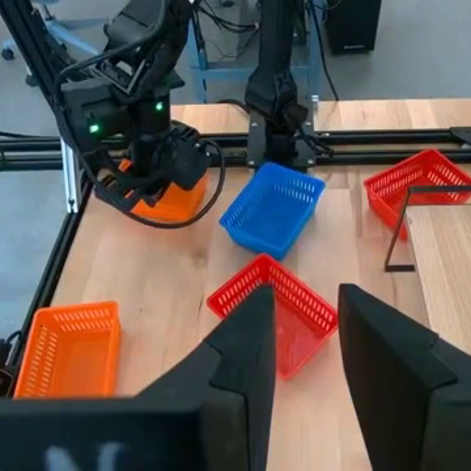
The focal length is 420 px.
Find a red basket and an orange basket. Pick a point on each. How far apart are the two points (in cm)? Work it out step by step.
Red basket: pixel (305, 314), depth ~ 59.9 cm
Orange basket: pixel (69, 361), depth ~ 58.3 cm
Gap across the image ~ 33.7 cm
Depth gap = 59.9 - 58.3 = 1.6 cm
Distance = sqrt(gap across the image**2 + depth gap**2) = sqrt(33.7**2 + 1.6**2) = 33.7 cm
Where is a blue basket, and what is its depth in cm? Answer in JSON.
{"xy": [264, 217], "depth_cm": 71.5}
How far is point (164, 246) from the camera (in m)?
0.697
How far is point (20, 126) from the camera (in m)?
2.224
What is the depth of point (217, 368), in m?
0.062
